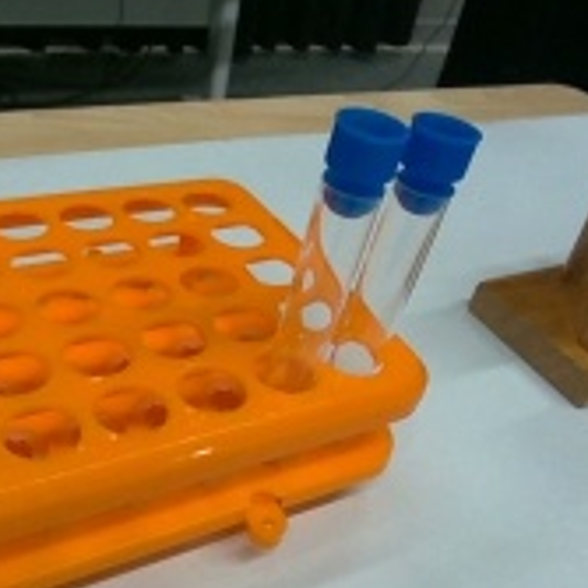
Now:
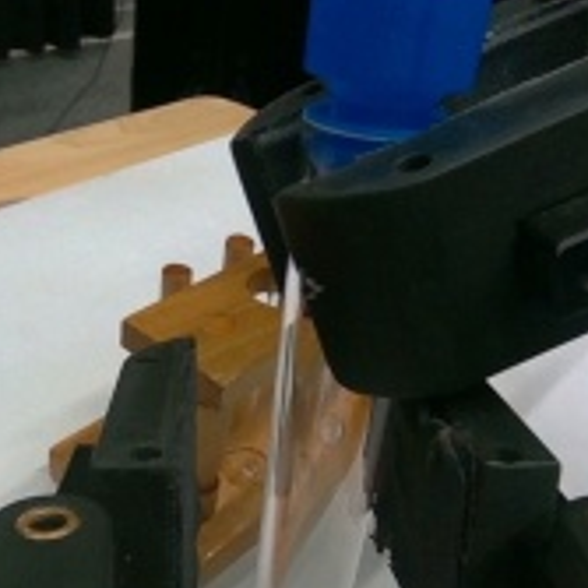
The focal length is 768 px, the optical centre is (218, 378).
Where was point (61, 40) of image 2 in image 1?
[358, 43]
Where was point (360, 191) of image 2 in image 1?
moved
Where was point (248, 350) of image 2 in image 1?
out of view
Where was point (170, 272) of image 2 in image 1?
out of view
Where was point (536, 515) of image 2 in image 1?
on the gripper
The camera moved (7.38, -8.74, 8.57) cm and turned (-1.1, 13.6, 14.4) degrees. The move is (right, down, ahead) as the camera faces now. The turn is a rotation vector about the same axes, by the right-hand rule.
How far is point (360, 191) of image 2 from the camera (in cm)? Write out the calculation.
Same point in image 1: it moved, so can't triangulate
Depth ~ 6.3 cm
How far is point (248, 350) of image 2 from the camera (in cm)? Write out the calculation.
Same point in image 1: out of view, so can't triangulate
Depth ~ 19.1 cm
